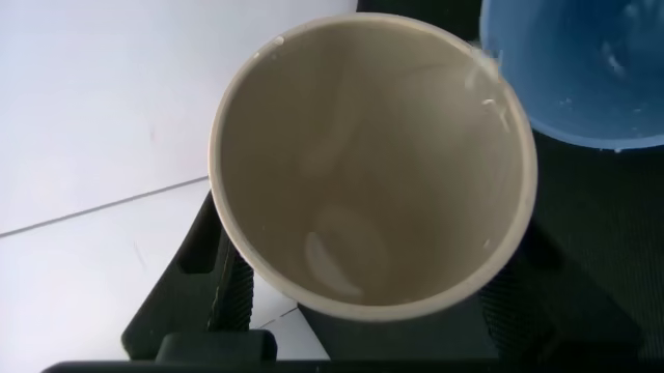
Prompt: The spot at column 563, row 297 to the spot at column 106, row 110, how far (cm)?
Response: About 35.1 centimeters

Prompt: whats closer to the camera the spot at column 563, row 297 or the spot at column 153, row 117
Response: The spot at column 563, row 297

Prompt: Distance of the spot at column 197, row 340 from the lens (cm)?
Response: About 6.4 centimeters

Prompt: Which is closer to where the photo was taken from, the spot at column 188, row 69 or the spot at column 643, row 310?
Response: The spot at column 643, row 310

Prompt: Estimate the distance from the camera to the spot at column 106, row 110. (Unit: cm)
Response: About 30.1 centimeters

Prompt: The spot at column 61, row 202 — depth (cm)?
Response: About 32.8 centimeters

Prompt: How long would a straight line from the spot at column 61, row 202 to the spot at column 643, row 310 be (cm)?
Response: About 45.9 centimeters

